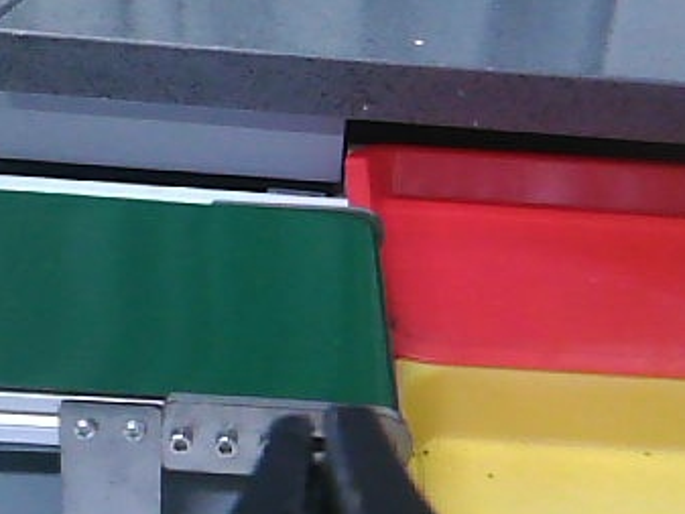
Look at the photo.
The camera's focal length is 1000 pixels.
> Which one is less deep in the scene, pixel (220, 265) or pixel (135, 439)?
pixel (135, 439)
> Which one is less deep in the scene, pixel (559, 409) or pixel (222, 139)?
pixel (559, 409)
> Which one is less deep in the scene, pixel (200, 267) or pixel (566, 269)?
pixel (200, 267)
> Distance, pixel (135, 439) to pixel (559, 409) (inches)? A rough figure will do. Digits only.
7
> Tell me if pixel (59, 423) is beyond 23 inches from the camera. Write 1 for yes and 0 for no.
0
